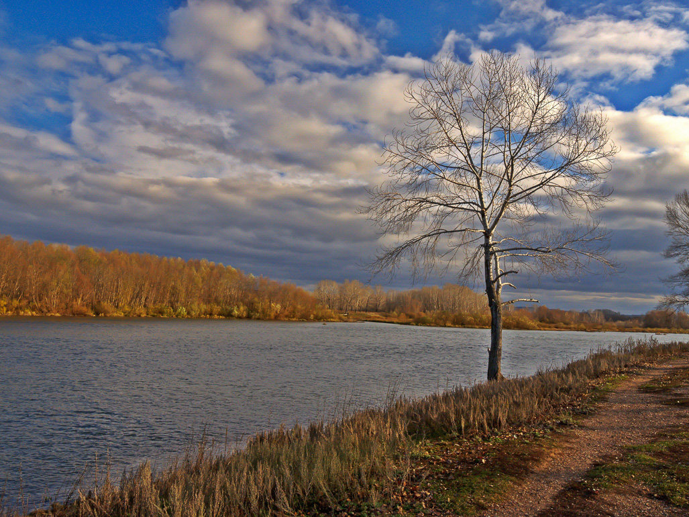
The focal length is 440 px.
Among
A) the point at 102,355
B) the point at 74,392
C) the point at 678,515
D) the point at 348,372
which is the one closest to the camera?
the point at 678,515

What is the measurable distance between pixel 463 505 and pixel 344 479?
163 cm

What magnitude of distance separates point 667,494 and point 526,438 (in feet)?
9.19

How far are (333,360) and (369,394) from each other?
41.2 feet

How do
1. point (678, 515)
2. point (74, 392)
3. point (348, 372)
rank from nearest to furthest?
point (678, 515) → point (74, 392) → point (348, 372)

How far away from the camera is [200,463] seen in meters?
7.77

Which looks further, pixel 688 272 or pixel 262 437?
pixel 688 272

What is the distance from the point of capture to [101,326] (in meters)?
56.1

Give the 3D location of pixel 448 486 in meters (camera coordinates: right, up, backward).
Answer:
(1.46, -3.18, -6.13)

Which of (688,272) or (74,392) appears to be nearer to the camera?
(74,392)

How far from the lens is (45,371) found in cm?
2262

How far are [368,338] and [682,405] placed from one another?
44447 mm

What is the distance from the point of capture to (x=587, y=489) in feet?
19.0

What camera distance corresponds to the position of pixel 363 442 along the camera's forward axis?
304 inches

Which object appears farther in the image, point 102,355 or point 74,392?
point 102,355

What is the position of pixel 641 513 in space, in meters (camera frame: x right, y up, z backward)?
(3.50, -3.01, -5.08)

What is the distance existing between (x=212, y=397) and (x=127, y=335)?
108 feet

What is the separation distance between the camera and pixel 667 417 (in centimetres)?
959

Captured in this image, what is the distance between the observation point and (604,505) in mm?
5276

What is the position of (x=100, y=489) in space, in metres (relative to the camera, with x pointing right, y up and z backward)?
(-3.81, -3.63, -7.15)

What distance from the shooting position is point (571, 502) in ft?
17.7

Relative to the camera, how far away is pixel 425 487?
614 cm

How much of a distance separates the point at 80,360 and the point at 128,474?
20540 millimetres
